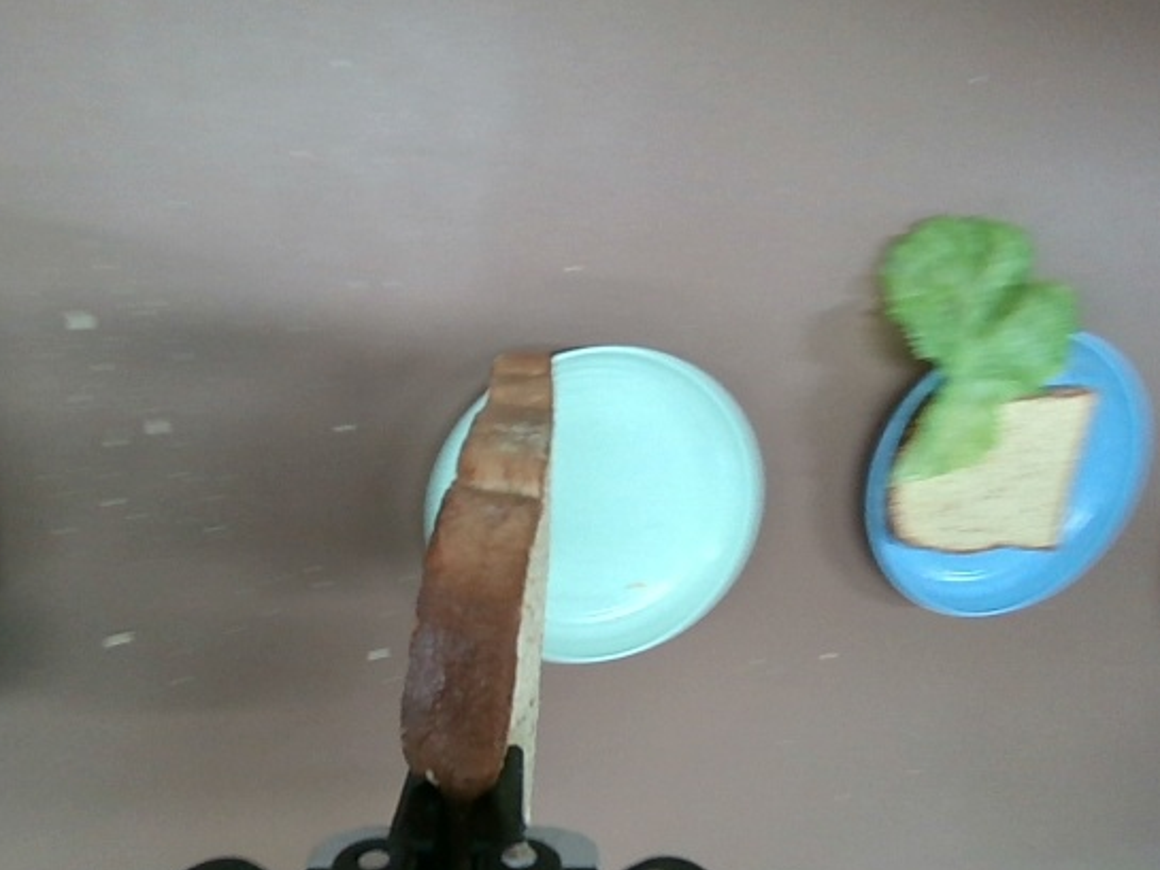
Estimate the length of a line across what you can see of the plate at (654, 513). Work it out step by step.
Physical size ≈ 18.9 cm
Edges: (650, 646), (661, 353)
Size in the image = √((661 − 650)² + (646 − 353)²) = 293 px
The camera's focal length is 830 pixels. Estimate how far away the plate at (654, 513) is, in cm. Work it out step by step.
Depth = focal length × physical size / size in the image = 830 × 18.9 / 293 = 53.5 cm
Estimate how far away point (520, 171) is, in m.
0.45
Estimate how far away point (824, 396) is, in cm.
52.0
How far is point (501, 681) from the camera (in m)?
0.14
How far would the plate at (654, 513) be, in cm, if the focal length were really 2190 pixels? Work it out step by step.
Depth = focal length × physical size / size in the image = 2190 × 18.9 / 293 = 141.3 cm
